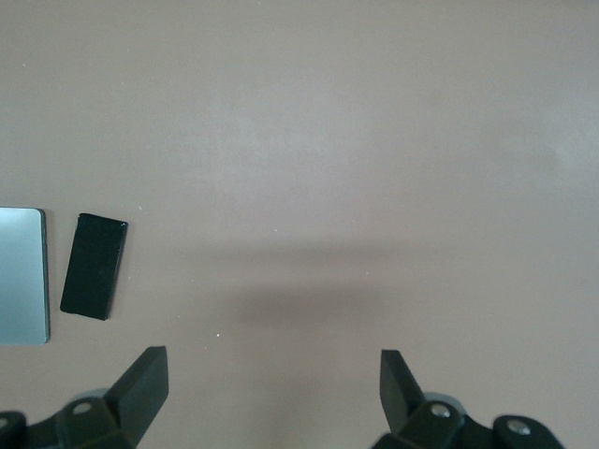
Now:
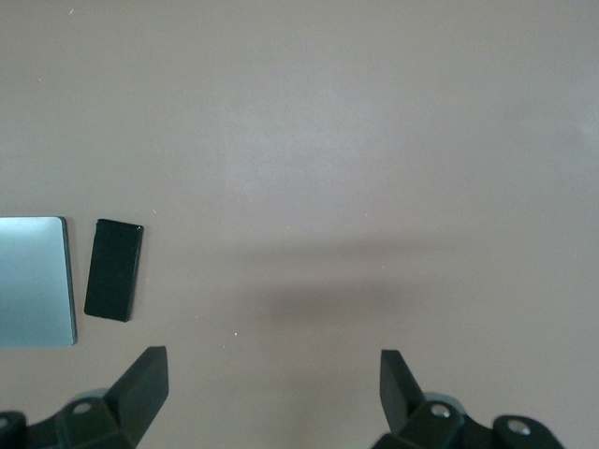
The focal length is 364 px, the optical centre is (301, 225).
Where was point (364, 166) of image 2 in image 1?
[354, 174]
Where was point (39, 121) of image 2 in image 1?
[21, 108]
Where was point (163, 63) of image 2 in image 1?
[157, 58]
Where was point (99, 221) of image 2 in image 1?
[81, 215]
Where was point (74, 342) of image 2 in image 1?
[47, 340]
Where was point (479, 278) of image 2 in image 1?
[458, 287]
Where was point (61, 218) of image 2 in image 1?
[40, 210]
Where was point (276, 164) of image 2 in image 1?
[267, 166]
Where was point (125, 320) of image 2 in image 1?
[104, 318]
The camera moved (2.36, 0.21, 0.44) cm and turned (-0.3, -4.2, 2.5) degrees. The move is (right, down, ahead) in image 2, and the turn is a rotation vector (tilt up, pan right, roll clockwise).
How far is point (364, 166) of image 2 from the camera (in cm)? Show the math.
Match in image 1: (354, 174)
Lens distortion: small
Corrected for the turn = (354, 174) rotated by (0.3, 4.2, -2.5) degrees = (379, 168)
Disparity in x = 379 - 364 = 15 px
Pixels from centre = 379 - 301 = 78 px
Depth = (focal length × move right - pixels from centre × move ahead) / disparity = (364 × 2.36 - 78 × 0.44) / 15 = (859.04 - 34.32) / 15 = 824.72 / 15 = 55.0 cm
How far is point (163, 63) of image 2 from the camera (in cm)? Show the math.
Match in image 1: (157, 58)
Lens distortion: small
Corrected for the turn = (157, 58) rotated by (0.3, 4.2, -2.5) degrees = (180, 66)
Disparity in x = 180 - 163 = 17 px
Pixels from centre = 180 - 301 = -121 px
Depth = (focal length × move right - pixels from centre × move ahead) / disparity = (364 × 2.36 - (-121) × 0.44) / 17 = (859.04 - (-53.24)) / 17 = 912.28 / 17 = 53.7 cm
